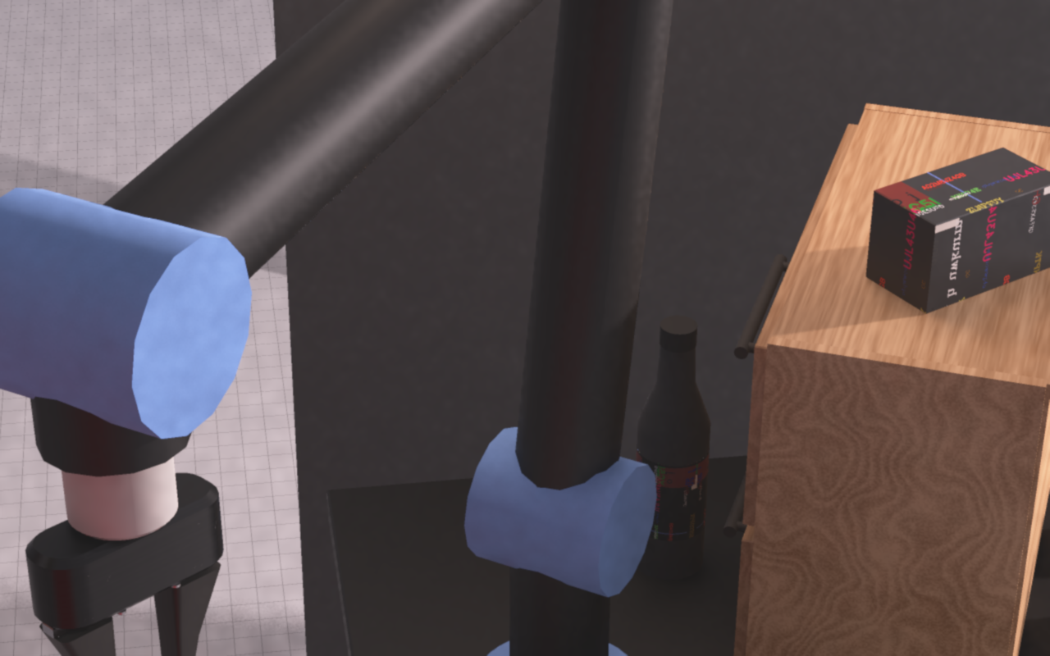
Euclidean distance the spot at pixel (403, 264) to the box at (960, 230): 0.83 m
the spot at pixel (772, 525) ↔ the spot at pixel (507, 420) distance: 0.79 m
distance camera to the spot at pixel (403, 264): 2.34 m
depth reading for the box at (960, 230): 1.63 m
the spot at pixel (507, 420) distance from viewpoint: 2.46 m
camera depth of the spot at pixel (734, 566): 1.97 m
the spot at pixel (738, 539)-the spot at pixel (772, 525) closer to camera: The spot at pixel (772, 525)
